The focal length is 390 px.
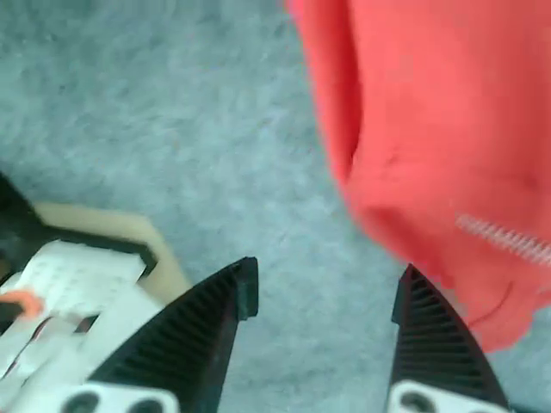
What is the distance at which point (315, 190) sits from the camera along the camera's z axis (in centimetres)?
19.2

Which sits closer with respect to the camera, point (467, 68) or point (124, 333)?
point (467, 68)

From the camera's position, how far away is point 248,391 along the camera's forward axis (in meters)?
0.27

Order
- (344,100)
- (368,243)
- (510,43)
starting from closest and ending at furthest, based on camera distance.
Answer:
(510,43) < (344,100) < (368,243)

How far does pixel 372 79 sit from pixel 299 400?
0.718 ft

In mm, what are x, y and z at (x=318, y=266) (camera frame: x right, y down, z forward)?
(19, 33, 215)

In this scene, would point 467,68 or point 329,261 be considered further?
point 329,261

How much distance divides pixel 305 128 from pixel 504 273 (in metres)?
0.12

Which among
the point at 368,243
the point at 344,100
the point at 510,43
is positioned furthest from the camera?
the point at 368,243

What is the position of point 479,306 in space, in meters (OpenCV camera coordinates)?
(0.099, 0.051, 0.198)

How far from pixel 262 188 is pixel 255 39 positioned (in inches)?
2.70

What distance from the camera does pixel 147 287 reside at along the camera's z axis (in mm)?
240

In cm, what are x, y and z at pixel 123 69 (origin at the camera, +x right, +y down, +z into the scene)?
(-7.0, -6.0, 17.1)

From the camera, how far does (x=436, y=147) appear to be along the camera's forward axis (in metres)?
0.16

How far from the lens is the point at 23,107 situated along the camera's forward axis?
0.592 ft

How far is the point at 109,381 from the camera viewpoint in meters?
0.08

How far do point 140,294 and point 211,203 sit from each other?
0.07 meters

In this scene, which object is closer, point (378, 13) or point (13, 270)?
point (378, 13)

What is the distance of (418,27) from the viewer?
0.14 m

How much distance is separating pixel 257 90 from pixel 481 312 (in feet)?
0.51

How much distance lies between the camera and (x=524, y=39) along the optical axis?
0.14m

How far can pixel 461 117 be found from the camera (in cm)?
15.6

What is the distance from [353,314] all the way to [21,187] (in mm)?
194
